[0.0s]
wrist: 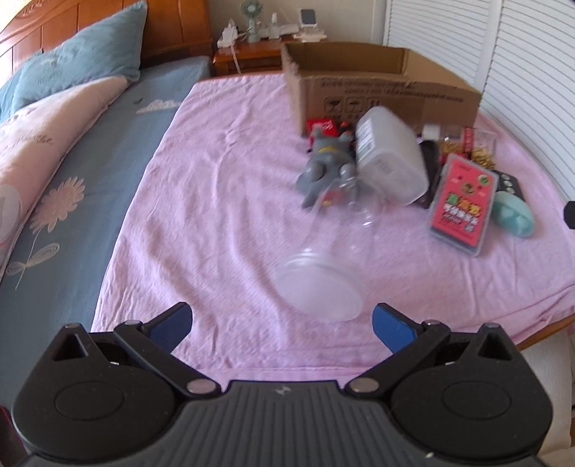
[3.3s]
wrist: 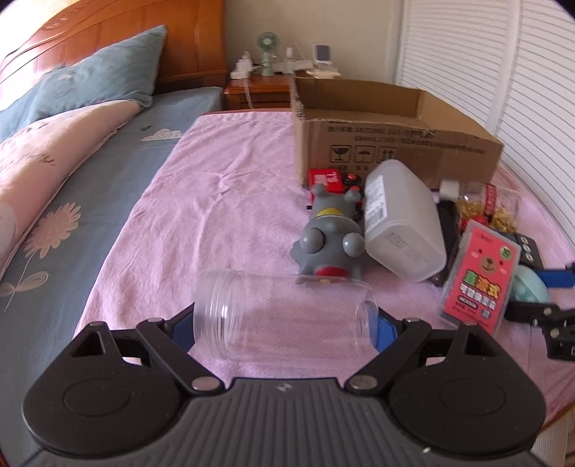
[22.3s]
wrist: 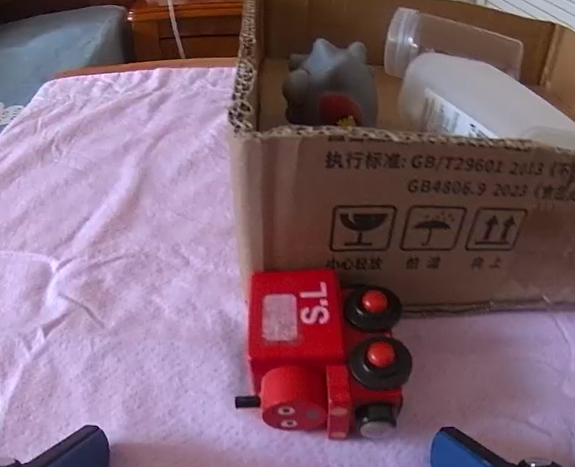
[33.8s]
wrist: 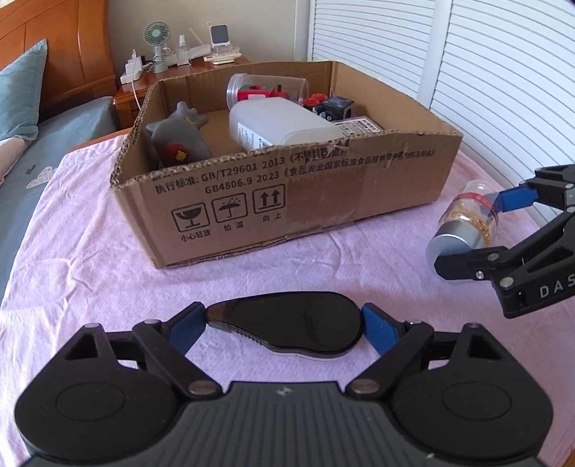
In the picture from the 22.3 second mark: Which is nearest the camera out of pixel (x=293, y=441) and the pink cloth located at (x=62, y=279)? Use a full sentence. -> Between the pink cloth located at (x=62, y=279) and pixel (x=293, y=441), the nearer to the camera turns out to be pixel (x=293, y=441).
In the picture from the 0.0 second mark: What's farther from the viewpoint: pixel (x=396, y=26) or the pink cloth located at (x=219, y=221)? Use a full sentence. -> From the camera's viewpoint, the farther of pixel (x=396, y=26) and the pink cloth located at (x=219, y=221) is pixel (x=396, y=26).
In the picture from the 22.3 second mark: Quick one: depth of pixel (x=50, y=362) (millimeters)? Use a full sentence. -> From the look of it, pixel (x=50, y=362) is 164 mm from the camera.
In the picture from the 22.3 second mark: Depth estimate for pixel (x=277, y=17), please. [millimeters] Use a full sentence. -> Seen from the camera, pixel (x=277, y=17) lies at a depth of 338 mm.
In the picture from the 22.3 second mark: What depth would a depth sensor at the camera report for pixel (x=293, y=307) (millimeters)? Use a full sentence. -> The z-distance from the camera to pixel (x=293, y=307) is 153 mm.
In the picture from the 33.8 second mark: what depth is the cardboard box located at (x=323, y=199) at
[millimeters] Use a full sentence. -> Along the camera's viewing axis, the cardboard box located at (x=323, y=199) is 182 mm out.
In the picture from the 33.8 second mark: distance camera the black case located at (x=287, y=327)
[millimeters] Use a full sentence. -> The z-distance from the camera to the black case located at (x=287, y=327) is 130 mm.
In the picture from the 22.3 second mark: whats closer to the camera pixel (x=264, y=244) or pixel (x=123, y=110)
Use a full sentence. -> Between pixel (x=123, y=110) and pixel (x=264, y=244), the nearer to the camera turns out to be pixel (x=264, y=244).
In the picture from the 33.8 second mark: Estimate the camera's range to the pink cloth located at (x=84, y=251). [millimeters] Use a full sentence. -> The pink cloth located at (x=84, y=251) appears at a camera distance of 188 mm.
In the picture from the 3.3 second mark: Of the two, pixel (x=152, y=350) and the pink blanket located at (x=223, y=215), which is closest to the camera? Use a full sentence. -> Of the pink blanket located at (x=223, y=215) and pixel (x=152, y=350), the one nearer the lens is pixel (x=152, y=350).
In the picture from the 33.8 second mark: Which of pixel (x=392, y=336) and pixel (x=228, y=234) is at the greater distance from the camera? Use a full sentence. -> In terms of distance to the camera, between pixel (x=392, y=336) and pixel (x=228, y=234) the larger belongs to pixel (x=228, y=234).
